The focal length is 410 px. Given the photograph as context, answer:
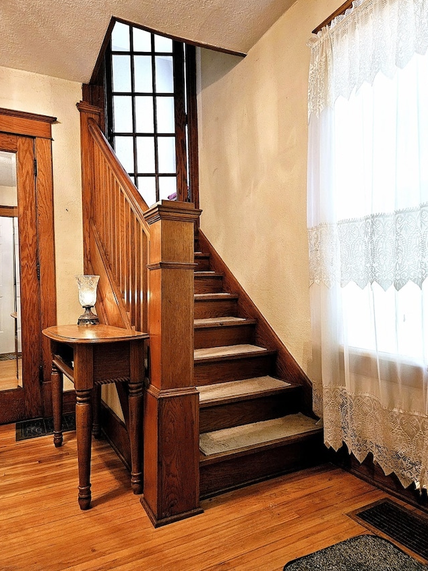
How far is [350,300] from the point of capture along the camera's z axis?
2.02m

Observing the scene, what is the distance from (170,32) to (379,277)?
6.90 feet

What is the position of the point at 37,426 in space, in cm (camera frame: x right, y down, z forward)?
(-127, 101, 294)

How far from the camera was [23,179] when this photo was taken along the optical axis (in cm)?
308

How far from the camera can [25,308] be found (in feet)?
10.1

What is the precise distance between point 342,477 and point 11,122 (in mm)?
3215

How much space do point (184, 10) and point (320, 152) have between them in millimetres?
1256

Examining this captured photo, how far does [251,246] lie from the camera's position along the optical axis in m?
3.09

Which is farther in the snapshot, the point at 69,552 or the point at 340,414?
the point at 340,414

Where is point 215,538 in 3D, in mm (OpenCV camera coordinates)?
(5, 1027, 1665)

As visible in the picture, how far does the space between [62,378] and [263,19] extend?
266cm

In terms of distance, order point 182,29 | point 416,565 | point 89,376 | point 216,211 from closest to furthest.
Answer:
point 416,565, point 89,376, point 182,29, point 216,211

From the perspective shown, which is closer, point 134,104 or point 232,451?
point 232,451

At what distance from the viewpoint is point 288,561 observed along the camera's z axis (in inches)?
59.8

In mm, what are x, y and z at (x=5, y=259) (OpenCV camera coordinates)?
(-1540, -192, 3028)

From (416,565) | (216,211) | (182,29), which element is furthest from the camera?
(216,211)

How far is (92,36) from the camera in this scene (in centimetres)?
265

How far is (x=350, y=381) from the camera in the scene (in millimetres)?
1982

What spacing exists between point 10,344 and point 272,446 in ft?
6.79

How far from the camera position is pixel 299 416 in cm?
250

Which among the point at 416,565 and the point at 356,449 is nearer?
the point at 416,565

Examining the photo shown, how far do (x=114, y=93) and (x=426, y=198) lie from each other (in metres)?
3.15

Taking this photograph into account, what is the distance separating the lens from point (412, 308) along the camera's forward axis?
5.66ft
